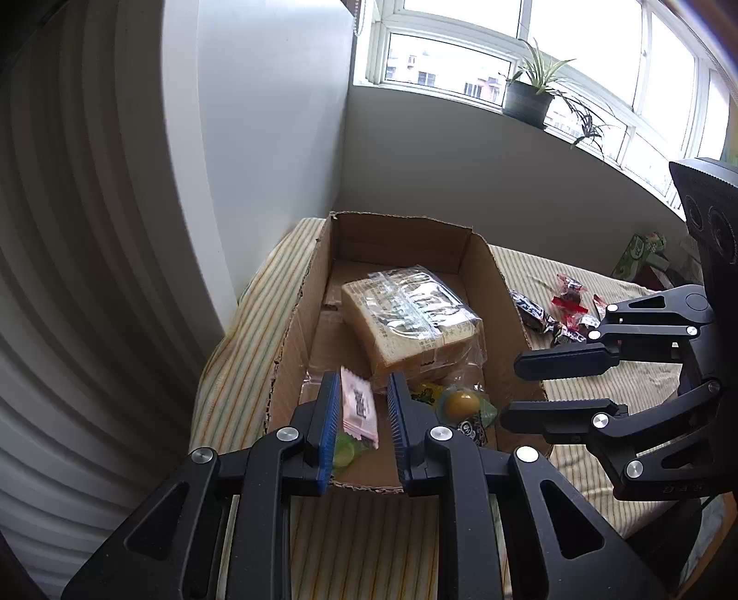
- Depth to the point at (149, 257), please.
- The camera is 16.7cm from the point at (149, 257).
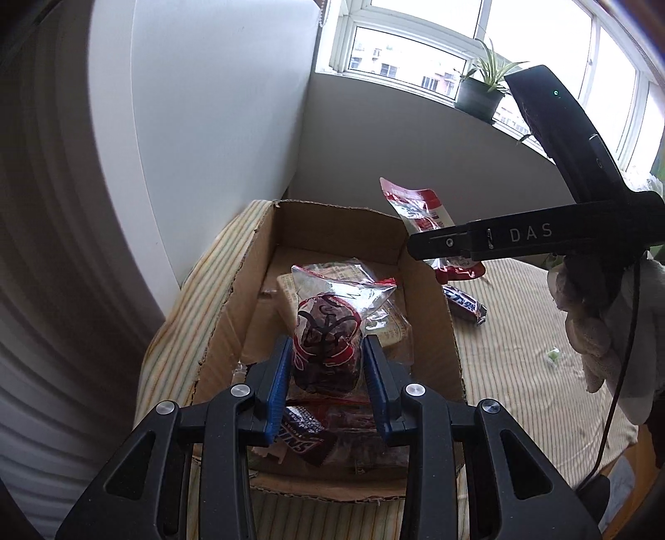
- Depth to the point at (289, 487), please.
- The camera is 11.9cm from the point at (289, 487).
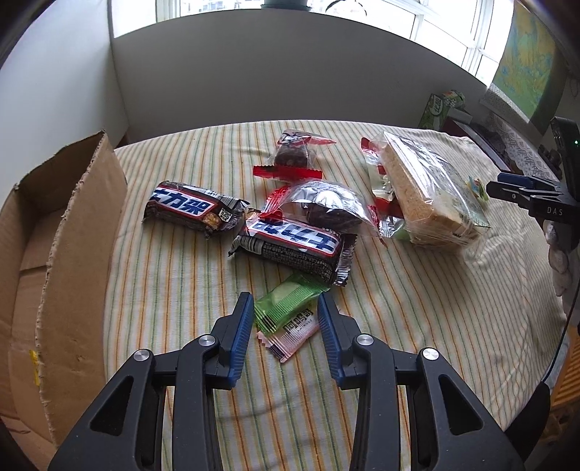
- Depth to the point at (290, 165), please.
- The camera is 17.5cm from the point at (290, 165).
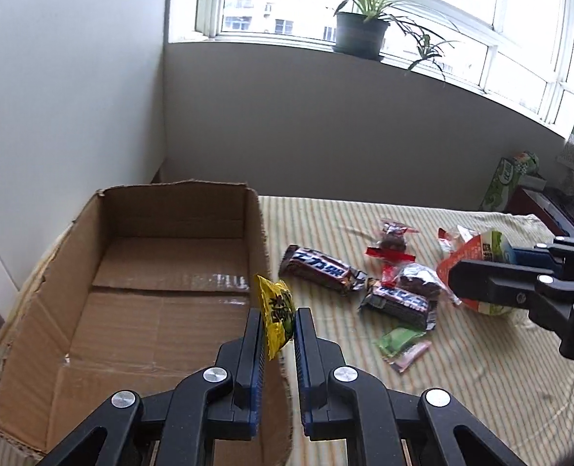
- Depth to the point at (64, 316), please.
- The camera is 18.6cm from the point at (64, 316).
